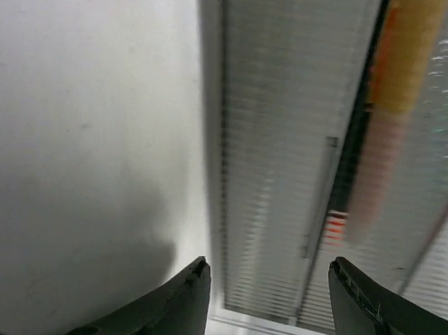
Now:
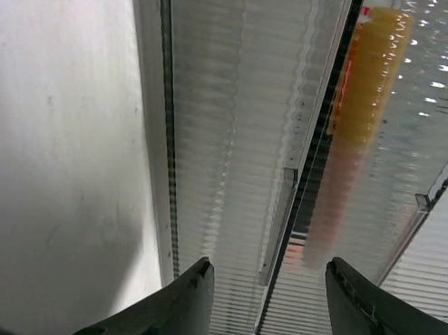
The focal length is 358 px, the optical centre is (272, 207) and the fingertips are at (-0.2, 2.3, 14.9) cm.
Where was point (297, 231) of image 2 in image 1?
[338, 204]
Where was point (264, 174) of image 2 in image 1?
[308, 144]
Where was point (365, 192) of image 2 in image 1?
[404, 161]
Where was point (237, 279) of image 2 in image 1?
[280, 254]
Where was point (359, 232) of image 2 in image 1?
[399, 202]
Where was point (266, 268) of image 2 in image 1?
[308, 242]
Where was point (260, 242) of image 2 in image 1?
[303, 215]
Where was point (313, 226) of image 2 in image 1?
[354, 197]
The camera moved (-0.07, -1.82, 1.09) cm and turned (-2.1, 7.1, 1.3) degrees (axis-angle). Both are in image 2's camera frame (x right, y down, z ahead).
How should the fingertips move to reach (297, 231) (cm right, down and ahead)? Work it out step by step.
Same point in image 1: (338, 204)
Lens distortion: small
Corrected for the turn = (338, 204) rotated by (2.1, -7.1, -1.3) degrees = (293, 190)
Parallax in y = 190 - 231 = -41 px
Pixels from centre = 190 - 207 = -17 px
Depth = (focal length * move down - pixels from centre * move ahead) / parallax = (358 * (-1.82) - (-17) * 1.09) / (-41) = (-651.56 - (-18.53)) / (-41) = -633.03 / (-41) = 15.4 cm
Right of the camera = (x - centre x) * depth / focal length = (297 - 272) * 15.4 / 358 = 1.1 cm
Down from the camera = (y - centre y) * depth / focal length = (231 - 207) * 15.4 / 358 = 1.0 cm
From the fingertips = (right, down, depth) - fingertips = (1.1, 1.0, 15.4) - (-0.2, 2.3, 14.9) = (1.3, -1.3, 0.5) cm
Between the fingers? maybe
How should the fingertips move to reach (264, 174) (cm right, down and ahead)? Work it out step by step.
Same point in image 1: (308, 144)
Lens distortion: small
Corrected for the turn = (308, 144) rotated by (2.1, -7.1, -1.3) degrees = (262, 130)
Parallax in y = 130 - 174 = -44 px
Pixels from centre = 130 - 207 = -77 px
Depth = (focal length * move down - pixels from centre * move ahead) / parallax = (358 * (-1.82) - (-77) * 1.09) / (-44) = (-651.56 - (-83.93)) / (-44) = -567.63 / (-44) = 12.9 cm
Right of the camera = (x - centre x) * depth / focal length = (264 - 272) * 12.9 / 358 = -0.3 cm
Down from the camera = (y - centre y) * depth / focal length = (174 - 207) * 12.9 / 358 = -1.2 cm
From the fingertips = (right, down, depth) - fingertips = (-0.3, -1.2, 12.9) - (-0.2, 2.3, 14.9) = (-0.1, -3.5, -2.0) cm
Between the fingers? no
